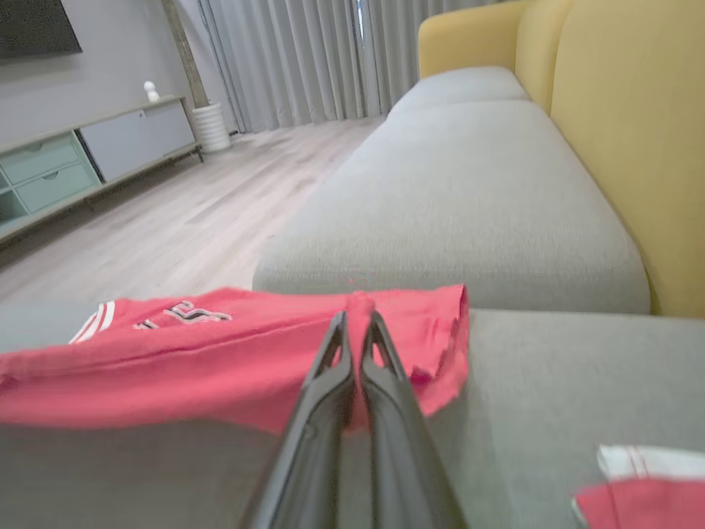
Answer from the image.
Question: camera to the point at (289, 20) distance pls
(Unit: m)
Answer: 3.24

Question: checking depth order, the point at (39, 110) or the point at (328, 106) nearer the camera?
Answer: point at (39, 110)

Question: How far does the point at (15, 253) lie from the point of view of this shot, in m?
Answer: 1.86

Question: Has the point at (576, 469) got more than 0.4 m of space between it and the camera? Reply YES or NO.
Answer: NO

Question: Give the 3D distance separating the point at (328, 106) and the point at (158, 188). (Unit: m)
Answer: 1.79

